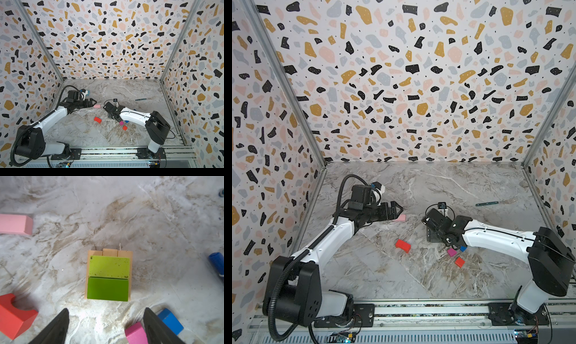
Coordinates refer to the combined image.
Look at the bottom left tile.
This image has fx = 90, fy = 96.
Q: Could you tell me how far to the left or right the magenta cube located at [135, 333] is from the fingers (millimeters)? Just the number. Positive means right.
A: 46
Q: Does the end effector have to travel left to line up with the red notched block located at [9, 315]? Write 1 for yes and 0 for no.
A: 1
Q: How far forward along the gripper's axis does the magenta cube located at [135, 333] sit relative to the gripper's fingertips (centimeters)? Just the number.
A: 2.0
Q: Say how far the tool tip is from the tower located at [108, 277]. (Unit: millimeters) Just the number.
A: 52
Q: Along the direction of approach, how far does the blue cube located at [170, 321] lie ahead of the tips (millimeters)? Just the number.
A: 27
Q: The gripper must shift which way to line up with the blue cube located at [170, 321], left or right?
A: right
